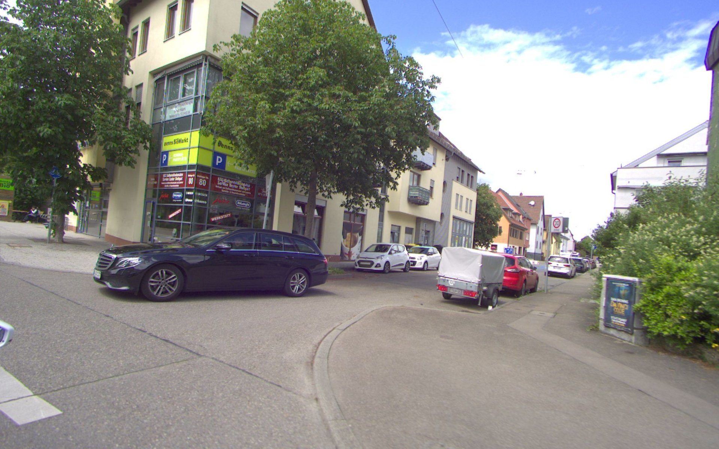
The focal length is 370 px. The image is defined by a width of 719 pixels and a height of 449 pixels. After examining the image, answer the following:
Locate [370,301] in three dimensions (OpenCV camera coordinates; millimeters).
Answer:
(241, 1623, 9374)

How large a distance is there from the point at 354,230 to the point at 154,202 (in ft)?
35.7

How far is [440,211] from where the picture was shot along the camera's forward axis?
112ft

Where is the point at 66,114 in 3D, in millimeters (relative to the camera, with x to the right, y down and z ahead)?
(-10700, -4192, 13410)

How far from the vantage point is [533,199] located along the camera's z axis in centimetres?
7588

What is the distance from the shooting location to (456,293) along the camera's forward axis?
10.1 m

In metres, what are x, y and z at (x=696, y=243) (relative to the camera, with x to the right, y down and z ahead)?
(6.27, 0.15, 6.91)

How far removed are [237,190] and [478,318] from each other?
37.6ft

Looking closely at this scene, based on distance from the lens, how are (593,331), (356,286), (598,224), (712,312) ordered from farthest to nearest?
(598,224) → (356,286) → (593,331) → (712,312)

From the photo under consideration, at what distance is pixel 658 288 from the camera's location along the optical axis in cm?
633

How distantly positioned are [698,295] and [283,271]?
7.28 m

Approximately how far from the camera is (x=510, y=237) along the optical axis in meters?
54.3

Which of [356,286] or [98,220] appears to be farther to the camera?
[98,220]

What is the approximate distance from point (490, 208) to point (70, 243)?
42283mm

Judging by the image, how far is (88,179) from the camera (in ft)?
59.0

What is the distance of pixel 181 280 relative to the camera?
6688 mm

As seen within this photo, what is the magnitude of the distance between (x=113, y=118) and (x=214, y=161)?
4231 mm

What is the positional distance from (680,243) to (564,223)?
7319 millimetres

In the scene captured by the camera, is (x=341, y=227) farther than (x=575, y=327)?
Yes

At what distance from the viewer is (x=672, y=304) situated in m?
5.99

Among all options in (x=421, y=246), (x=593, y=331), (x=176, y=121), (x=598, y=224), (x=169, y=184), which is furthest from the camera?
(x=421, y=246)

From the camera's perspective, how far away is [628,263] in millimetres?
6955
